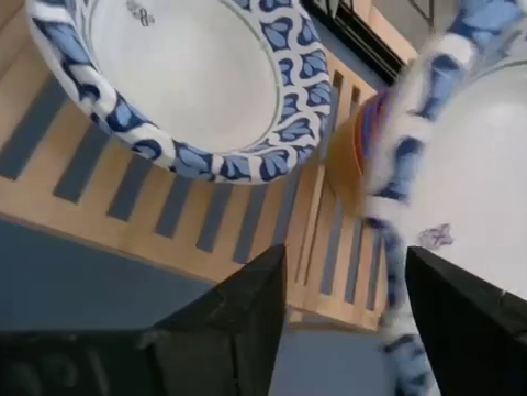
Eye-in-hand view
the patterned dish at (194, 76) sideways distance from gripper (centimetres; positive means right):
-9.2
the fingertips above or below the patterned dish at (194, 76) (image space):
below
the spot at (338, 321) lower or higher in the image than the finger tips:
lower
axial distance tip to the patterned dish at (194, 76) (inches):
6.0
